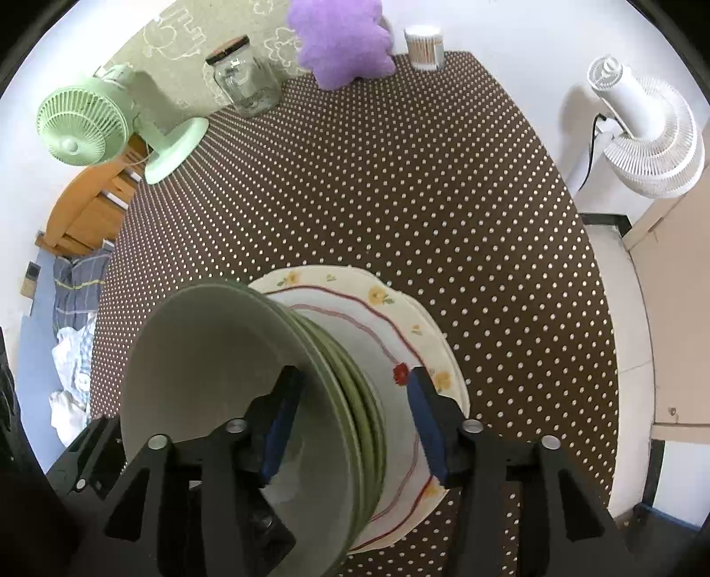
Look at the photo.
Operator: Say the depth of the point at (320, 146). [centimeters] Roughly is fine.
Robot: 28 centimeters
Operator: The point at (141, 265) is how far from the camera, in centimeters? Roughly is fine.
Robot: 32 centimeters
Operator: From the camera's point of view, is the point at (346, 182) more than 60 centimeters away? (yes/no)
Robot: No
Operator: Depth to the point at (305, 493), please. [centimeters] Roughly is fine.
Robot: 10 centimeters
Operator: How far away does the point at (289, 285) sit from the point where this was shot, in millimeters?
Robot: 184 millimeters
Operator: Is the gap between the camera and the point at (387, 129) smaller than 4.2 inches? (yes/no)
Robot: No
